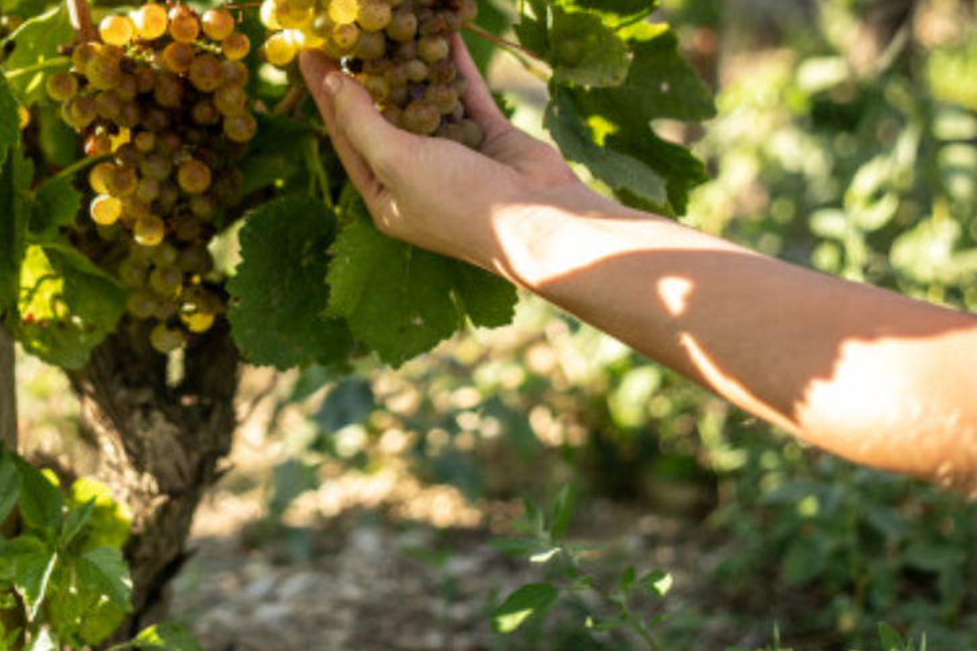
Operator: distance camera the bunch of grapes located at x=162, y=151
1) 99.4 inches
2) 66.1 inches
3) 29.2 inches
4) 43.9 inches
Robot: 4)
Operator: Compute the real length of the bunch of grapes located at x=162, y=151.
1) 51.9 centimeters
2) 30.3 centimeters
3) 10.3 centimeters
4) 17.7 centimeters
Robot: 4)
